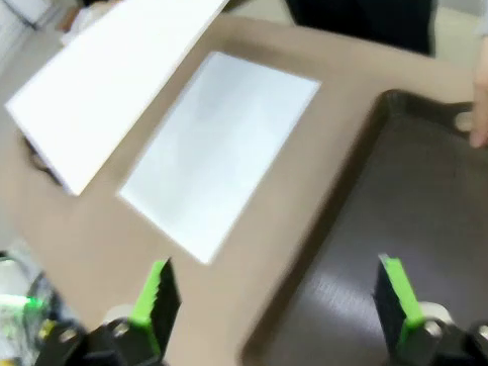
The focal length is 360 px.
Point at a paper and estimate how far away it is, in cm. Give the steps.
Location: (237, 110)
Opposite edges: (162, 229), (263, 67)
Size in the image = √((263 - 162)² + (229 - 67)²) = 191 px
Physical size ≈ 29.0 cm
Distance = focal length · physical size / size in the image = 360 · 29.0 / 191 = 54.7 cm
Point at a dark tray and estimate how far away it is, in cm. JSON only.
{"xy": [419, 198], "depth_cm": 39.2}
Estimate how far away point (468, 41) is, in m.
1.462
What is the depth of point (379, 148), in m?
0.436
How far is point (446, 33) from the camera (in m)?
1.517
